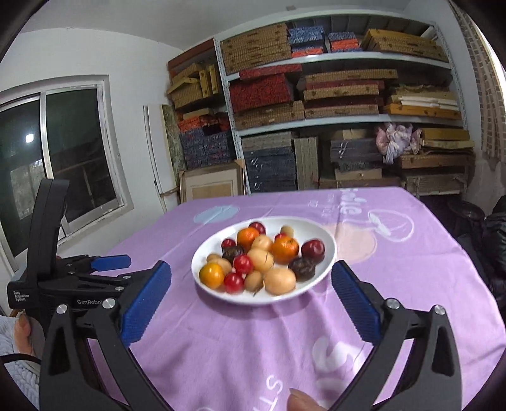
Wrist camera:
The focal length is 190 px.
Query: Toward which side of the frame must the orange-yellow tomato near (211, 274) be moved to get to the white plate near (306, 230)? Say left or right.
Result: Right.
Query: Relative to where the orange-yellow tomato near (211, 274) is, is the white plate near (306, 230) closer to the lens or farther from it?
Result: Farther.
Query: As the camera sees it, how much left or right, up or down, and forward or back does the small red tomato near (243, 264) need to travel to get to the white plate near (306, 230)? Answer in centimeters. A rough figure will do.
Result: Right by 13 cm, up by 4 cm, forward by 11 cm.
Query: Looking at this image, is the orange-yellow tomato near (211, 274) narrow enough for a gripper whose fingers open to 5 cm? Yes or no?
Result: Yes.
